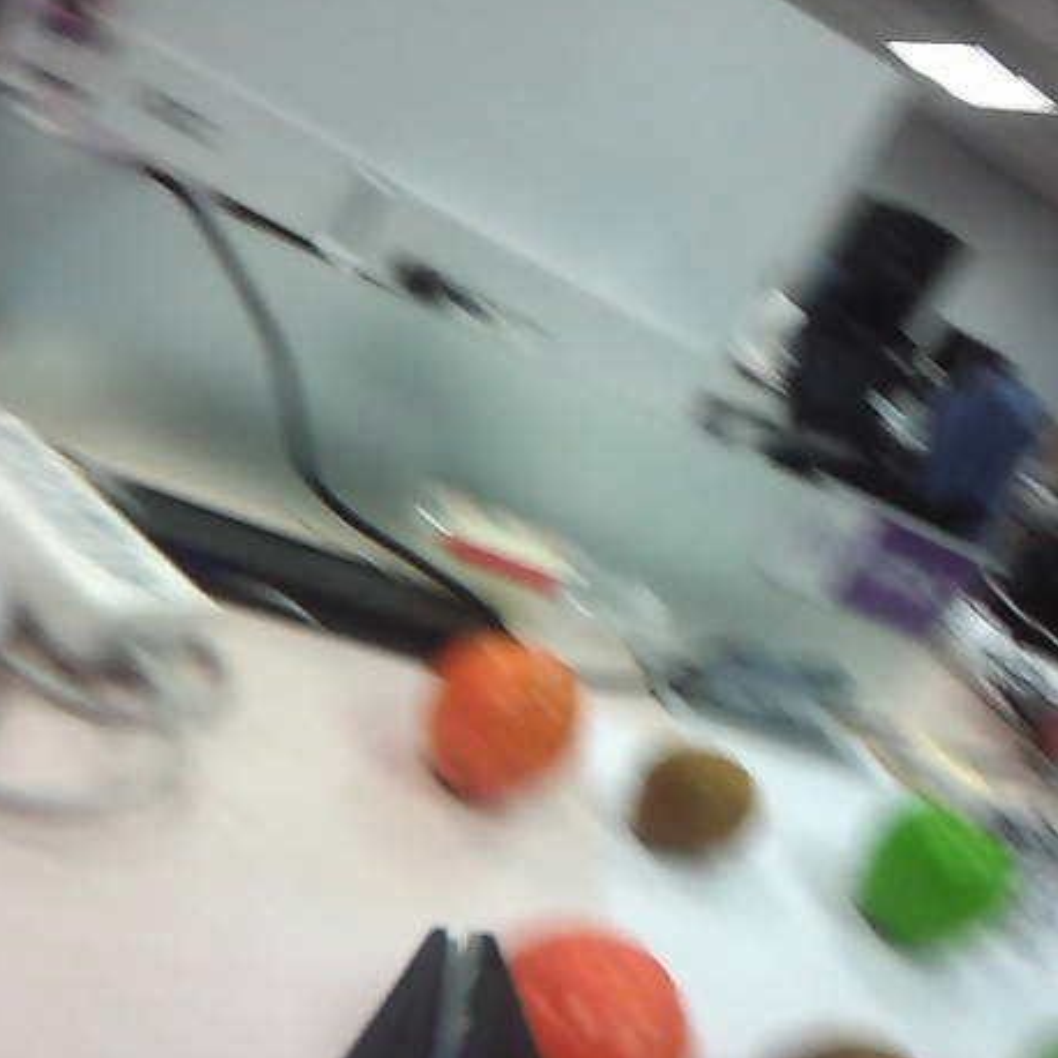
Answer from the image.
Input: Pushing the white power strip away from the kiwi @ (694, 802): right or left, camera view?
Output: left
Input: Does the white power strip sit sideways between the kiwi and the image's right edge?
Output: no
